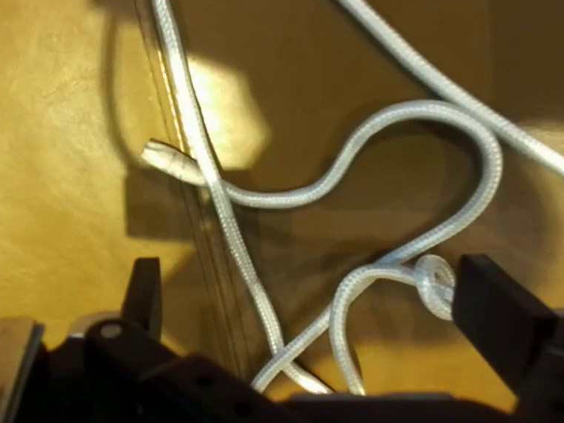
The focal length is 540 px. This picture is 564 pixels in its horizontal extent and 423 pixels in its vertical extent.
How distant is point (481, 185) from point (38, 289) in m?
0.19

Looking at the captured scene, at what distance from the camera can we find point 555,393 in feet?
0.31

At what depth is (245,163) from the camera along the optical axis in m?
0.22

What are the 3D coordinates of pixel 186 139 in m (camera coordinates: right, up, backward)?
(-0.039, 0.029, -0.215)

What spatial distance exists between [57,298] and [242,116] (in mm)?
117

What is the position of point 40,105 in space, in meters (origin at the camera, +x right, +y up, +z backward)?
(-0.098, 0.044, -0.211)

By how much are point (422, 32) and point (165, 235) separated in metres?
0.13

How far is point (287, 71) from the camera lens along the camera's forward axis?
0.21 metres

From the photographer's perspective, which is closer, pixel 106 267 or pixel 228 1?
pixel 228 1

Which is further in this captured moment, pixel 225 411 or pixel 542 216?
pixel 542 216

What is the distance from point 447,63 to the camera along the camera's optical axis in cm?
20.3

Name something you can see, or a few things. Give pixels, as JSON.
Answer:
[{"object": "white cord", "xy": [284, 199]}]

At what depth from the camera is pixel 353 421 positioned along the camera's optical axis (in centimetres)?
9.1

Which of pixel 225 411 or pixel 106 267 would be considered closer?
pixel 225 411

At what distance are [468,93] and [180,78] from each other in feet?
0.35

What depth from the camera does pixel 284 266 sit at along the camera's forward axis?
0.23m

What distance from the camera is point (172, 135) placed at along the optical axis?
215mm

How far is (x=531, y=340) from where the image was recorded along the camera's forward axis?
130 mm
